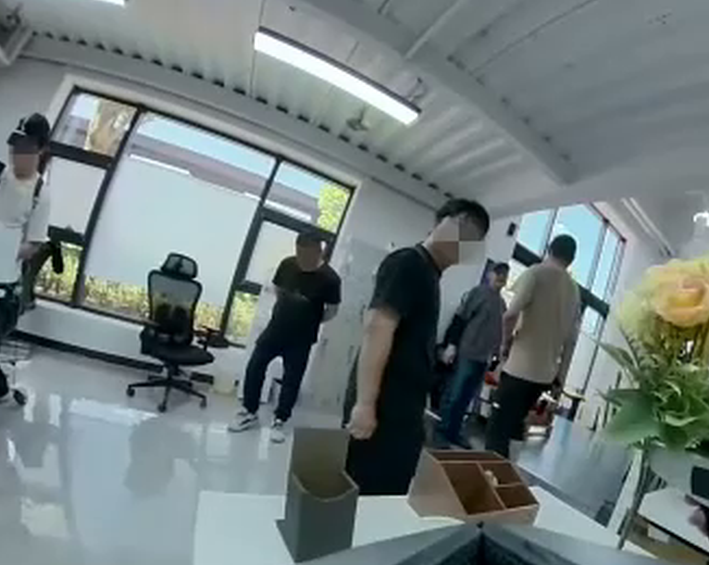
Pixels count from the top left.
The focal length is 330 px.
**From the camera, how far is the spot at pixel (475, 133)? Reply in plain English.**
Maybe 9.0 ft.

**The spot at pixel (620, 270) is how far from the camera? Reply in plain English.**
I'd say 17.0 ft.

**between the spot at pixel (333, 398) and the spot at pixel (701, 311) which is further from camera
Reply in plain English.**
That would be the spot at pixel (333, 398).

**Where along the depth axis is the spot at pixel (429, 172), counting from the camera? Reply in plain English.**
That's 12.4 ft.

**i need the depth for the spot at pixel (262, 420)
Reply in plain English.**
It's about 8.7 ft away.

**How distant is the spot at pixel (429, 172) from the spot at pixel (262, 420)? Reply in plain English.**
approx 10.1 ft

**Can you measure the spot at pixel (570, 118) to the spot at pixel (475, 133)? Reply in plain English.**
Looks like 2.9 ft.

